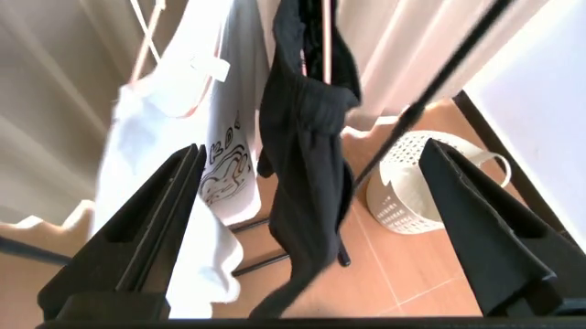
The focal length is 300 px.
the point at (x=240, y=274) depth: 42.4 inches.
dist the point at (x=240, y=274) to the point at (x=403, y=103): 35.4 inches.
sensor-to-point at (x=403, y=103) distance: 46.1 inches.
